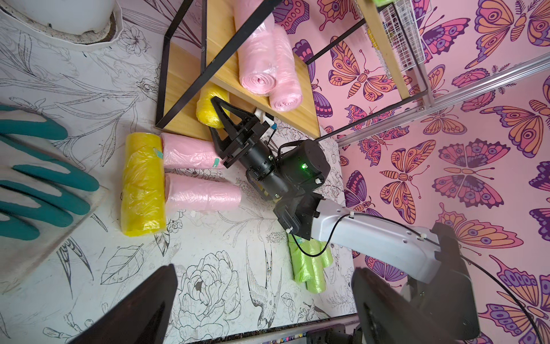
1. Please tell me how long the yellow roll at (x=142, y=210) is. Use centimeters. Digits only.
13.7
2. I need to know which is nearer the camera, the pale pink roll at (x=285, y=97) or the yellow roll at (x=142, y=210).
yellow roll
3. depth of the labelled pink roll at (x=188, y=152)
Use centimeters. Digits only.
33.7
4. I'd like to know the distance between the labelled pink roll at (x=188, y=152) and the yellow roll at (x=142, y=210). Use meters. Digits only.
0.115
